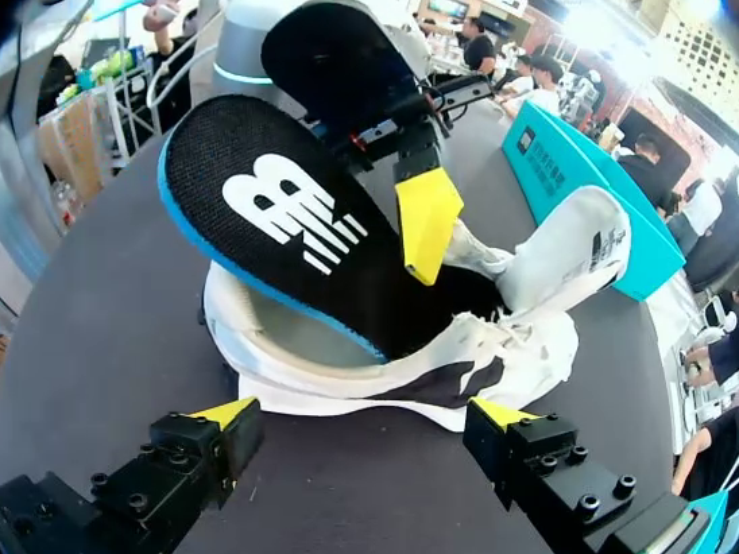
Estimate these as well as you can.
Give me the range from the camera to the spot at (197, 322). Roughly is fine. Approximately 19 centimetres.
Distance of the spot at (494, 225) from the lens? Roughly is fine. Approximately 35 centimetres.
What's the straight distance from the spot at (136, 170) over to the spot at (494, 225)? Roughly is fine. Approximately 51 centimetres.
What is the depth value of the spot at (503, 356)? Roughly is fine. Approximately 15 centimetres.
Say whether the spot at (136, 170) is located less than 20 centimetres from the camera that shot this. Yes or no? No.
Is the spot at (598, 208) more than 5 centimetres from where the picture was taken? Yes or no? Yes.
